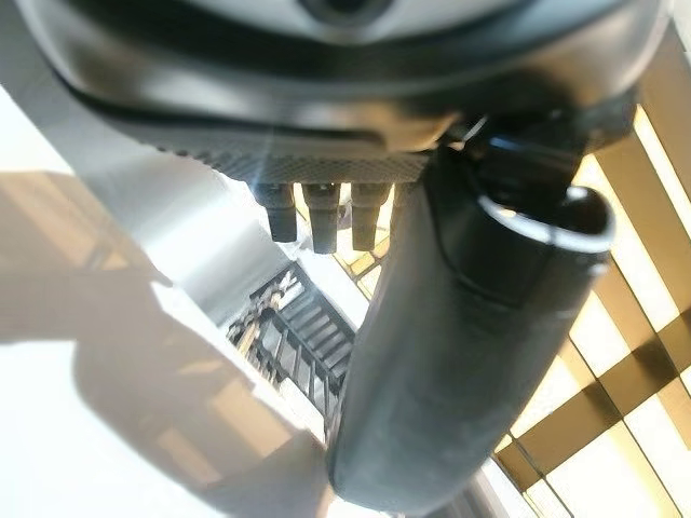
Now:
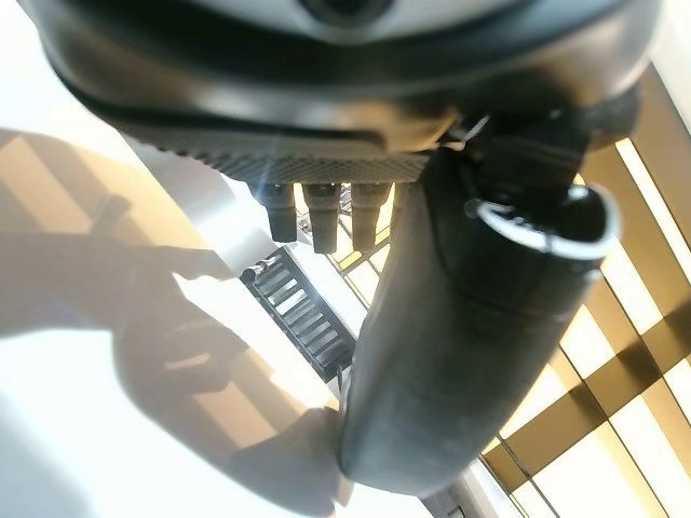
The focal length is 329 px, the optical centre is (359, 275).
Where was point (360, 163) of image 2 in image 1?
on the gripper
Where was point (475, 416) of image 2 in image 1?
on the gripper
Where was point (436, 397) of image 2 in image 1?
on the gripper
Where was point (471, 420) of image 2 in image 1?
on the gripper
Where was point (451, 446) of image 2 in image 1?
on the gripper
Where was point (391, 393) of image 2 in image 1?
on the gripper
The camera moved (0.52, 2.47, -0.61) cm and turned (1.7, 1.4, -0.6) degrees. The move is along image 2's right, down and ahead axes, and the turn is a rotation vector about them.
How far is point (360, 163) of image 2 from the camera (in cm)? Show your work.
Match in image 1: it moves with the camera, so can't triangulate
Depth: about 7.1 cm
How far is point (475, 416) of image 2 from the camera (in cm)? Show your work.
Match in image 1: it moves with the camera, so can't triangulate
Depth: about 6.6 cm
